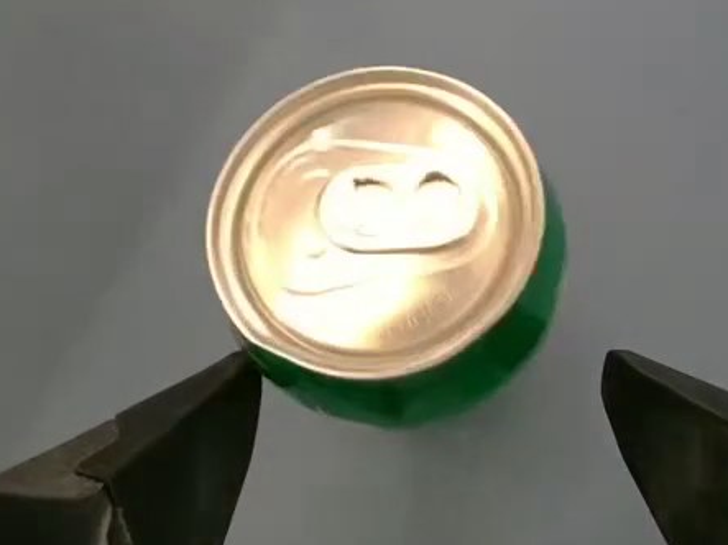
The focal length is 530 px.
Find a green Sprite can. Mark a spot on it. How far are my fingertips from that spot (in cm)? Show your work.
Where the fingertips would meet: pixel (434, 378), depth ~ 11.0 cm
Green Sprite can: pixel (388, 230), depth ~ 8.6 cm
Ahead = object depth - fingertip depth = 8.6 - 11.0 = -2.4 cm
Right of the fingertips ~ -0.9 cm
Down from the fingertips ~ -2.8 cm
Distance = sqrt(ahead**2 + right**2 + down**2) = sqrt((-2.4)**2 + (-0.9)**2 + (-2.8)**2) = 3.8 cm
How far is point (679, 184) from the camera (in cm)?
20.3
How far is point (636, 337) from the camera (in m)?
0.188
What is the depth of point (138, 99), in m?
0.252
